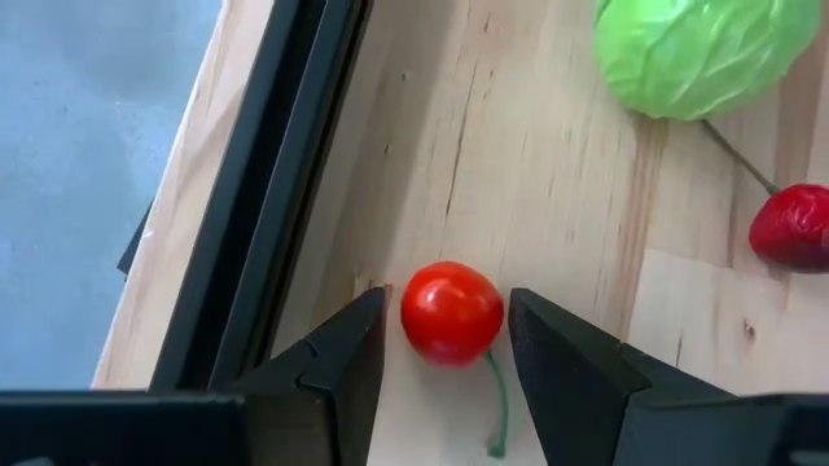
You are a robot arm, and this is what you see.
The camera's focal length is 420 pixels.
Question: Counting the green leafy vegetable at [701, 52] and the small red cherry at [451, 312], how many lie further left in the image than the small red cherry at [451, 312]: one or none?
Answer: none

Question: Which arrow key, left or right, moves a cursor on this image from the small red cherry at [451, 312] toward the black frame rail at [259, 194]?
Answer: left

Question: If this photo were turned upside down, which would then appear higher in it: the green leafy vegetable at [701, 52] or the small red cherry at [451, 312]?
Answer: the small red cherry

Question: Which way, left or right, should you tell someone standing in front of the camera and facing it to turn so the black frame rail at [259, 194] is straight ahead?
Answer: right

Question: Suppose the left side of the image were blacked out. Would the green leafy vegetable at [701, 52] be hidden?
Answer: no

